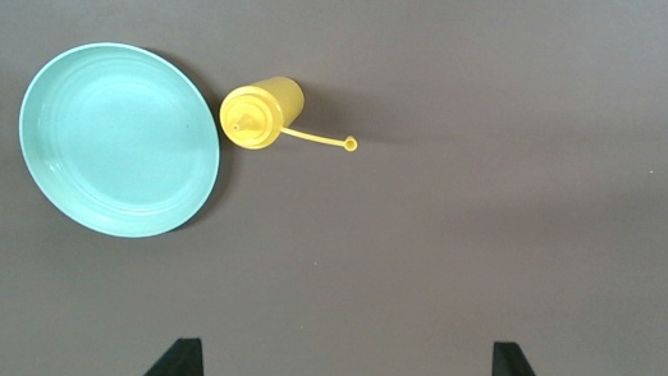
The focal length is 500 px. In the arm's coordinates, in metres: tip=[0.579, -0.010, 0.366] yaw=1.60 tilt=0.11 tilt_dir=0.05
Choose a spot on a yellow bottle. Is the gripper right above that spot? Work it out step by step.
Yellow bottle: at (257, 111)
Going straight down, the gripper lands at: (369, 149)
Gap right in the picture ≈ -0.077 m
Gap up in the picture ≈ 0.056 m
Picture right, in the arm's axes = (cos(yaw), sin(yaw)) = (cos(1.60), sin(1.60)) = (-0.029, 1.000)
Picture up, in the arm's axes = (-sin(yaw), cos(yaw)) = (-1.000, -0.029)
Move = gap right × picture right + gap up × picture up = -0.077 × (-0.029, 1.000) + 0.056 × (-1.000, -0.029) = (-0.054, -0.079) m
Target = tip + move = (0.579, -0.010) + (-0.054, -0.079) = (0.525, -0.089) m
Distance to move = √((-0.054)² + (-0.079)²) = 0.096 m
Lined up (within 0.02 m)? 0.096 ≥ 0.02, so no
